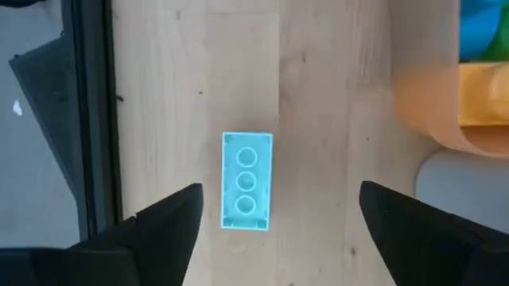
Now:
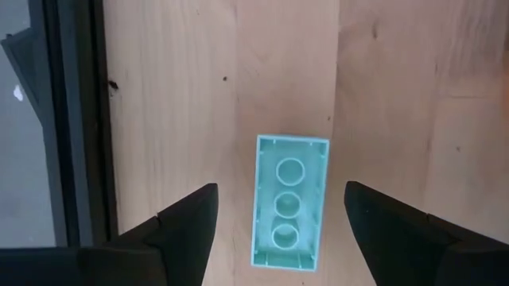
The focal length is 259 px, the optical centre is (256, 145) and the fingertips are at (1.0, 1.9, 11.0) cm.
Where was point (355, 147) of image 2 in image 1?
[295, 139]
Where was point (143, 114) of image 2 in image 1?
[141, 119]
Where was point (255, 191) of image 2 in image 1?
[222, 170]
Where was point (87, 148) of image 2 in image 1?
[102, 145]
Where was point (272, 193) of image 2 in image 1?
[235, 173]
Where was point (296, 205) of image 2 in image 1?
[252, 181]
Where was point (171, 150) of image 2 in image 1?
[162, 144]
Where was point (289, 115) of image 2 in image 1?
[246, 117]
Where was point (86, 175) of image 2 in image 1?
[101, 164]
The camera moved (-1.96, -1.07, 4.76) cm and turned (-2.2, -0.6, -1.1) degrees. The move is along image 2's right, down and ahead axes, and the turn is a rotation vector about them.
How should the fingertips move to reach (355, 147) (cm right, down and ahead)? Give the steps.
Match in image 1: (295, 139)
Lens distortion: small
With the camera's turn undone = (295, 139) rotated by (2.2, 0.6, 1.1) degrees = (298, 130)
Disparity in x = 298 − 355 = -57 px
Pixels from centre = 298 − 256 = 42 px
Depth = (focal length × move right − pixels from centre × move ahead) ÷ disparity = (259 × (-1.96) − 42 × 4.76) ÷ (-57) = (-507.64 − 199.92) ÷ (-57) = -707.56 ÷ (-57) = 12.4 cm
Right of the camera = (x − centre x) × depth ÷ focal length = (355 − 256) × 12.4 ÷ 259 = 4.7 cm
Down from the camera = (y − centre y) × depth ÷ focal length = (147 − 145) × 12.4 ÷ 259 = 0.1 cm
From the fingertips = (right, down, depth) − fingertips = (4.7, 0.1, 12.4) − (1.0, 1.9, 11.0) = (3.7, -1.8, 1.4) cm
Between the fingers? no
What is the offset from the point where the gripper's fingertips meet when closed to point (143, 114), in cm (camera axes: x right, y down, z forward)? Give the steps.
Match in image 1: (141, 119)
Lens distortion: small
With the camera's turn undone = (141, 119) rotated by (2.2, 0.6, 1.1) degrees = (144, 107)
Disparity in y = 107 − 114 = -7 px, too small to triangulate
Depth ≈ 12.6 cm
Right of the camera = (x − centre x) × depth ÷ focal length = (143 − 256) × 12.6 ÷ 259 = -5.5 cm
Down from the camera = (y − centre y) × depth ÷ focal length = (114 − 145) × 12.6 ÷ 259 = -1.5 cm
From the fingertips = (right, down, depth) − fingertips = (-5.5, -1.5, 12.6) − (1.0, 1.9, 11.0) = (-6.5, -3.4, 1.6) cm
Between the fingers? no
